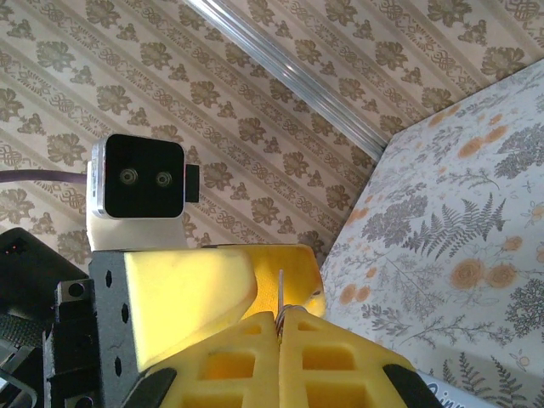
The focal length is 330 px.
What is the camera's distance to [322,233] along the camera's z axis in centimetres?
81.4

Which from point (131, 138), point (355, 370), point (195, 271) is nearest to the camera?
point (355, 370)

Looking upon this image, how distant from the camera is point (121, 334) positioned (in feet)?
0.34

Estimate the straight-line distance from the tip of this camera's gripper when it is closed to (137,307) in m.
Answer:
0.04

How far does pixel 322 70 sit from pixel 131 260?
78.7 centimetres

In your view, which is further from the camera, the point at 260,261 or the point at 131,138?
the point at 131,138

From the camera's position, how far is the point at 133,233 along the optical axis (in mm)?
173

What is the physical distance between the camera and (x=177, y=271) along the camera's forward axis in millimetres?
97

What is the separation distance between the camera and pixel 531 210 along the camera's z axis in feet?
1.17

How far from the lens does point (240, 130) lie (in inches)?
30.79

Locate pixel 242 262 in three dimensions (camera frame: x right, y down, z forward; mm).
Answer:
(-9, 17, 98)

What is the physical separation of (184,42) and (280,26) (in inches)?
8.82

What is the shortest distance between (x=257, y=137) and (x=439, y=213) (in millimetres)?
454

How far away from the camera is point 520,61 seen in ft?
1.76

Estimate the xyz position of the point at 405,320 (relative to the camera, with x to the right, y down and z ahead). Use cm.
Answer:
(16.4, 14.5, 41.1)

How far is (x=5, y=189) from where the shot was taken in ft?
1.99

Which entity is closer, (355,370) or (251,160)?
(355,370)

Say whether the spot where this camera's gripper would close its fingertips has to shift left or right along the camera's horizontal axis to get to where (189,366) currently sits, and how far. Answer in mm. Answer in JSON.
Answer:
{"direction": "left", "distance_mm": 18}

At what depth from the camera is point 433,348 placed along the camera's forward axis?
1.158 feet

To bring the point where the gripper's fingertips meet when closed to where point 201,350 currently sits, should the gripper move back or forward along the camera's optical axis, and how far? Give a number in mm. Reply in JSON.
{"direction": "back", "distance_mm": 23}

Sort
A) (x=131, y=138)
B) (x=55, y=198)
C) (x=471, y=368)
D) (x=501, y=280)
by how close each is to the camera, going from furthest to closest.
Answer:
(x=55, y=198), (x=501, y=280), (x=471, y=368), (x=131, y=138)

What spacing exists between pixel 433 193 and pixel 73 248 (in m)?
0.65

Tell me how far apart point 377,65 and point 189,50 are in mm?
427

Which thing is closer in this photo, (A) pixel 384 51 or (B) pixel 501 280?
(B) pixel 501 280

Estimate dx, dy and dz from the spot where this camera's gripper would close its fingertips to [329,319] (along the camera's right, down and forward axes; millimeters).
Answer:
(91, 159, 465)

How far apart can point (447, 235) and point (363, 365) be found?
43.7cm

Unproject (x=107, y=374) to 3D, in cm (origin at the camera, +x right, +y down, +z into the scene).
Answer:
(-5.7, 5.8, 11.2)
